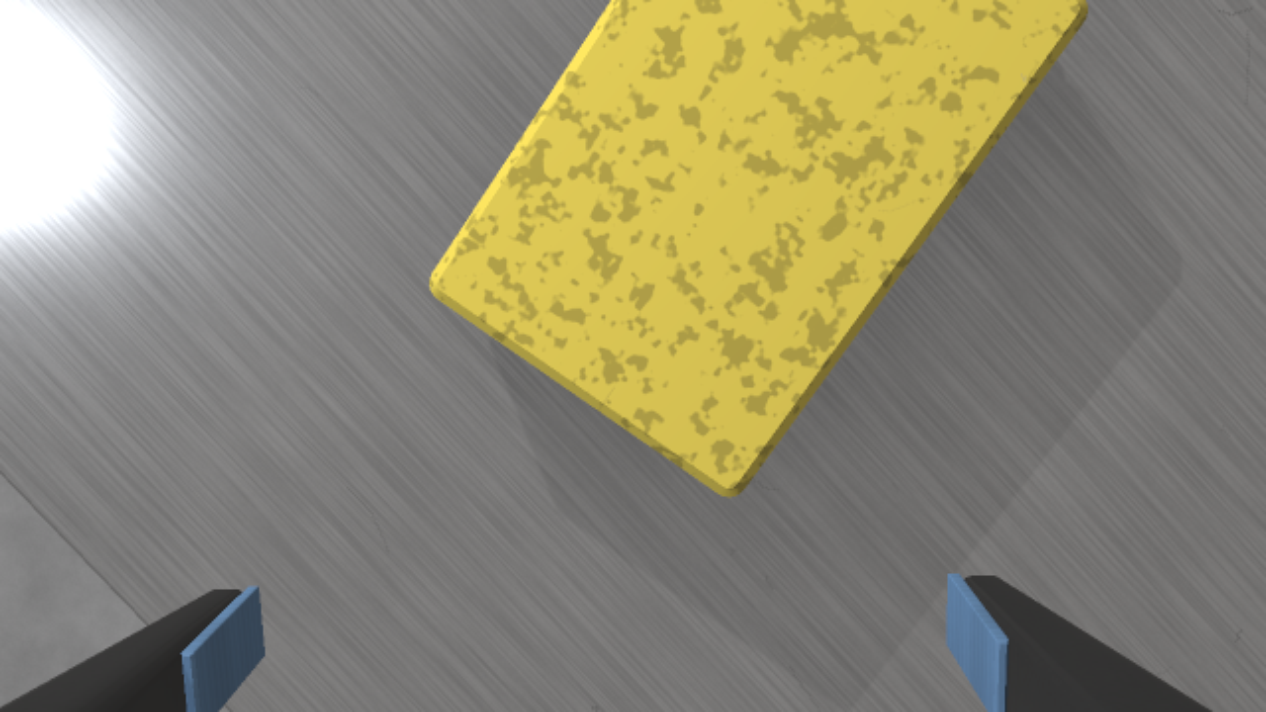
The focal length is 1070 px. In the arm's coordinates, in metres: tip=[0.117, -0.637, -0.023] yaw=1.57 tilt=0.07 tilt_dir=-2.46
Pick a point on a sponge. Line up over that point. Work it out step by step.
Sponge: pixel (736, 200)
Going straight down, the gripper lands at: (633, 502)
Error right in the image ≈ 0.022 m
Error up in the image ≈ 0.060 m
Image right, in the arm's axes = (cos(yaw), sin(yaw)) = (cos(1.57), sin(1.57)) = (0.001, 1.000)
Image up, in the arm's axes = (-sin(yaw), cos(yaw)) = (-1.000, 0.001)
Move = error right × image right + error up × image up = 0.022 × (0.001, 1.000) + 0.060 × (-1.000, 0.001) = (-0.060, 0.022) m
Target = tip + move = (0.117, -0.637) + (-0.060, 0.022) = (0.057, -0.615) m
Distance to move = √((-0.060)² + 0.022²) = 0.064 m
Already lined up (within 0.02 m)? 0.064 ≥ 0.02, so no
